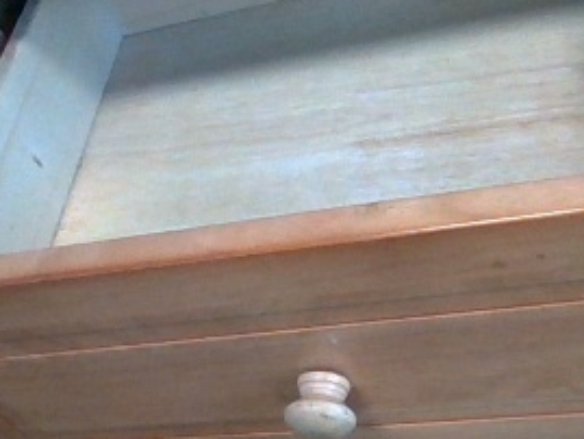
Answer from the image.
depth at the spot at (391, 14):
48.1 cm
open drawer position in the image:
(411, 107)
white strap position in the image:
Not in this picture
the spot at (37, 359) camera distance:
31.7 cm
